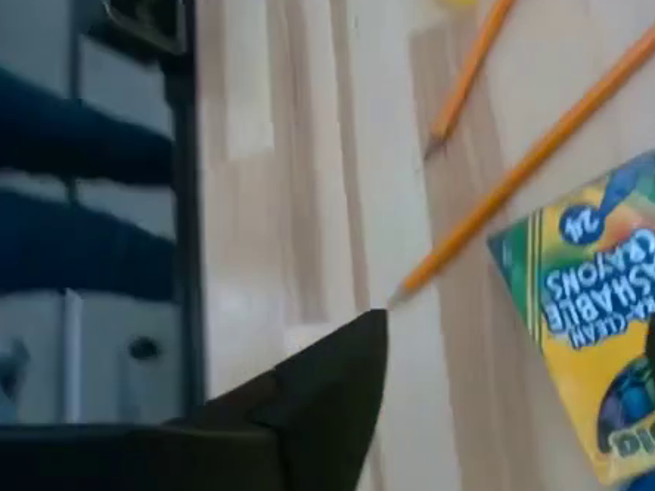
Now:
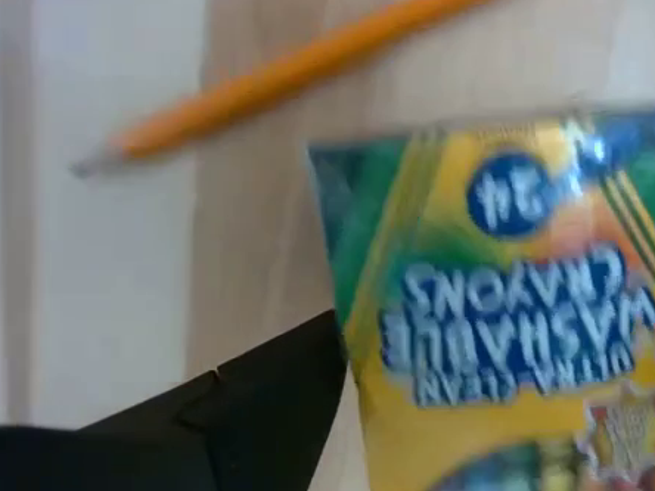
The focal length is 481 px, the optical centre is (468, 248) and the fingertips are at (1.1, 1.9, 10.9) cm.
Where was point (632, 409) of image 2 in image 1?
out of view
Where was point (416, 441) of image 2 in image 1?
[583, 372]
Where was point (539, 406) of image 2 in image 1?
[642, 328]
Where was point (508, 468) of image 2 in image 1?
[639, 373]
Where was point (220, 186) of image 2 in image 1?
[451, 294]
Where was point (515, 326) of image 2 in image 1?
[610, 287]
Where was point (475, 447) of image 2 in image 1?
[617, 366]
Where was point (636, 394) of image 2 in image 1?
out of view
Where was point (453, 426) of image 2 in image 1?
[600, 356]
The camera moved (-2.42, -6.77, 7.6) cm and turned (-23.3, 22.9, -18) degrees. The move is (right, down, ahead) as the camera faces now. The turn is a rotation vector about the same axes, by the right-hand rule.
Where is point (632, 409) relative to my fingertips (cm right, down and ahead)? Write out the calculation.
Match in image 1: out of view, so can't triangulate
Depth by eye ≈ 9.1 cm
Right of the camera = (x − centre x) × depth / focal length = (632 − 468) × 9.1 / 481 = 3.1 cm
Down from the camera = (y − centre y) × depth / focal length = (409 − 248) × 9.1 / 481 = 3.0 cm
Offset = (right, down, depth) − fingertips = (3.1, 3.0, 9.1) − (1.1, 1.9, 10.9) = (2.0, 1.1, -1.8) cm
Between the fingers? maybe
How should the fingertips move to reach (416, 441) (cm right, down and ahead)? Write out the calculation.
Match in image 1: (583, 372)
Lens distortion: small
Without the rotation = (583, 372) rotated by (23.3, -22.9, 18) degrees = (376, 172)
Disparity in y = 172 − 441 = -269 px
Pixels from centre = 172 − 248 = -76 px
Depth = (focal length × move down − pixels from centre × move ahead) / disparity = (481 × (-6.77) − (-76) × 7.6) / (-269) = (-3256.37 − (-577.6)) / (-269) = -2678.77 / (-269) = 10.0 cm
Right of the camera = (x − centre x) × depth / focal length = (416 − 468) × 10.0 / 481 = -1.1 cm
Down from the camera = (y − centre y) × depth / focal length = (441 − 248) × 10.0 / 481 = 4.0 cm
Offset = (right, down, depth) − fingertips = (-1.1, 4.0, 10.0) − (1.1, 1.9, 10.9) = (-2.2, 2.1, -0.9) cm
Between the fingers? maybe
